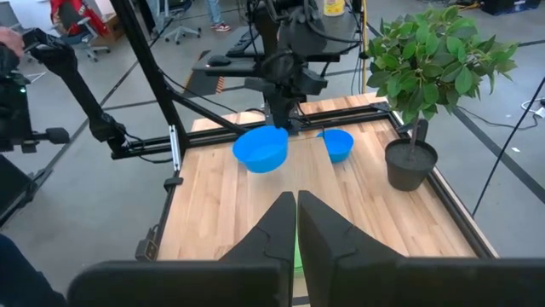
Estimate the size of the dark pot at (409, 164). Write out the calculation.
True size ≈ 12.7 cm
Opposite edges: (411, 141), (411, 190)
Size in the image = 190 − 141 = 49 px
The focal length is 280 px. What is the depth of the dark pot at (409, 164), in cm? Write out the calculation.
Depth = focal length × true size ÷ size in the image = 280 × 12.7 ÷ 49 = 72.6 cm
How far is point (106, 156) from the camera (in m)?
2.469
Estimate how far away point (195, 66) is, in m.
1.389
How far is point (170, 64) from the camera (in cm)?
369.3
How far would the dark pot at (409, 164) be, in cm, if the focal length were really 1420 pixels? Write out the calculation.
Depth = focal length × true size ÷ size in the image = 1420 × 12.7 ÷ 49 = 368.0 cm
